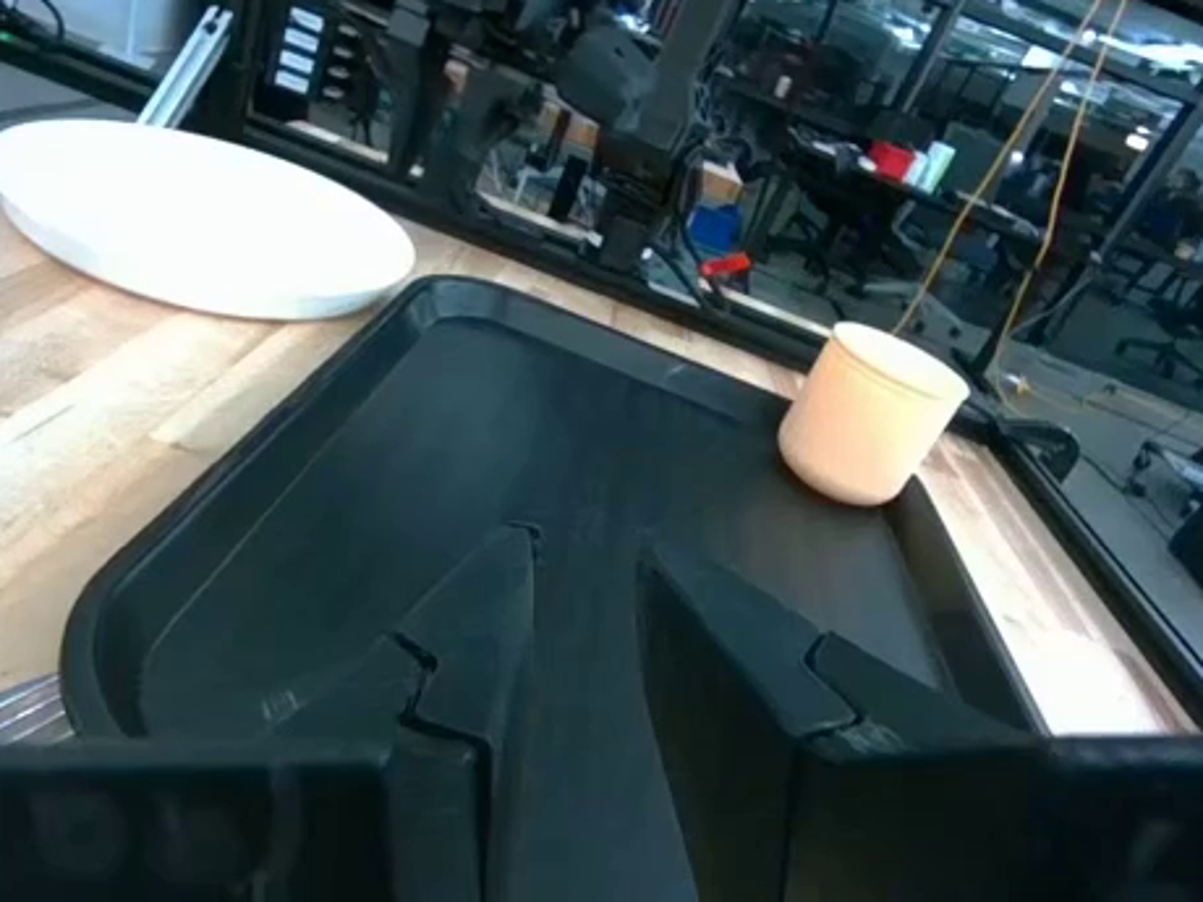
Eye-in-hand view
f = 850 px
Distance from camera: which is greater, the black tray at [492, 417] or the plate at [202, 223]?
plate
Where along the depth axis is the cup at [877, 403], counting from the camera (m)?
0.494
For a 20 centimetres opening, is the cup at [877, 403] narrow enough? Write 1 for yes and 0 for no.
1
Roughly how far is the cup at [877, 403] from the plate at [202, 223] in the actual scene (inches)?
17.4
